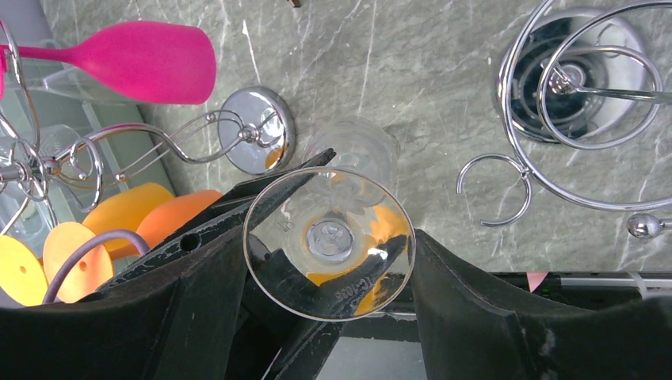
Need to know the nearer one: the spot at x=568, y=273 or the spot at x=360, y=358. Return JSON. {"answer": "spot at x=568, y=273"}
Need to know the nearer one: the spot at x=563, y=294 or the spot at x=83, y=108. Return JSON. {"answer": "spot at x=563, y=294"}
Need to know the nearer one: the spot at x=189, y=75 or the spot at x=320, y=43. Return JSON. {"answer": "spot at x=189, y=75"}
